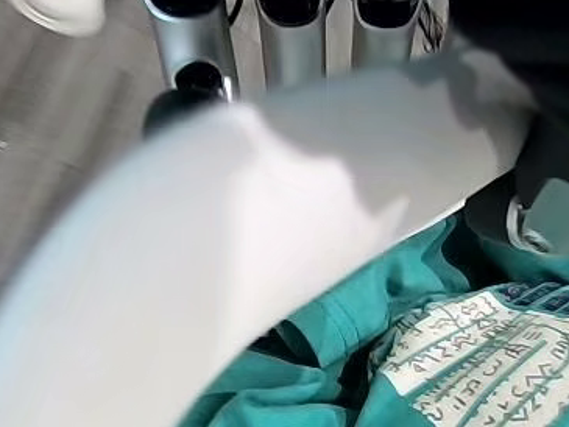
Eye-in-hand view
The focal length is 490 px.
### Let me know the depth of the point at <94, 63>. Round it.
0.82 m

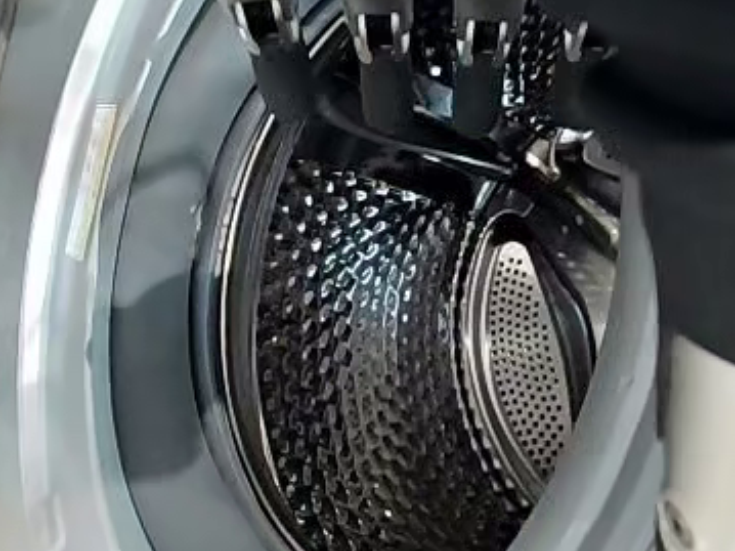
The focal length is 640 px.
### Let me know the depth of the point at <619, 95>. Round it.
0.06 m

